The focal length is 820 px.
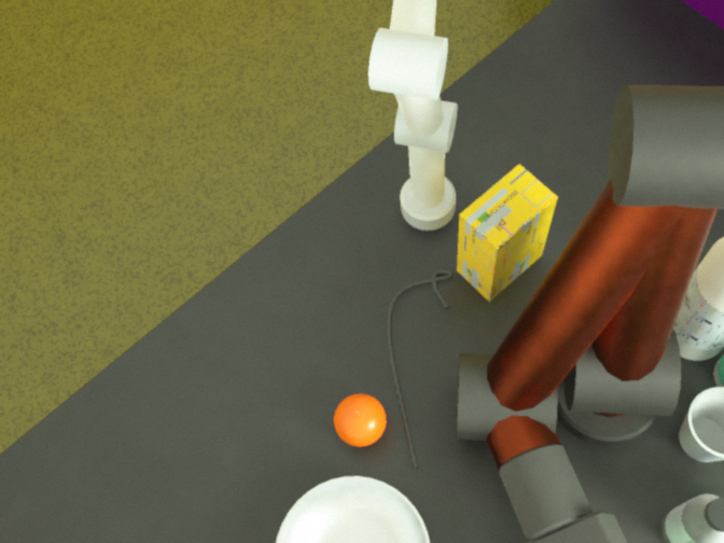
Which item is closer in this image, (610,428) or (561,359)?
(561,359)

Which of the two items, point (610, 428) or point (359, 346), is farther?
point (359, 346)

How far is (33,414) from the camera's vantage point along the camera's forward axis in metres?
1.916

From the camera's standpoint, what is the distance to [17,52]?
2364mm

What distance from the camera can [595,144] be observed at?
3.583 feet

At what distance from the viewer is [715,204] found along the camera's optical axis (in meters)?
0.623

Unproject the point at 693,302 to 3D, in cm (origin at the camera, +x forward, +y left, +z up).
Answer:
(86.3, -35.3, -3.3)

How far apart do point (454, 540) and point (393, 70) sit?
51.9 centimetres

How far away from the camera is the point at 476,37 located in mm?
2247

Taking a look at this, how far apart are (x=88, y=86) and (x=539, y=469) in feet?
6.185

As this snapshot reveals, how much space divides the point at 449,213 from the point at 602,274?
14.37 inches

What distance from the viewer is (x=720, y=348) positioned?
93.1 cm

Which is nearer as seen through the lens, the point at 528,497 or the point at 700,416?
the point at 528,497

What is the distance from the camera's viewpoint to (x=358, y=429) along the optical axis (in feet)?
2.993

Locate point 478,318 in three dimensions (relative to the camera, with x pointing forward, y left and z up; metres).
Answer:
(1.007, -0.145, -0.058)

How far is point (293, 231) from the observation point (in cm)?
107.9

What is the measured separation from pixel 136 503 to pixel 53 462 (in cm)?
11.7
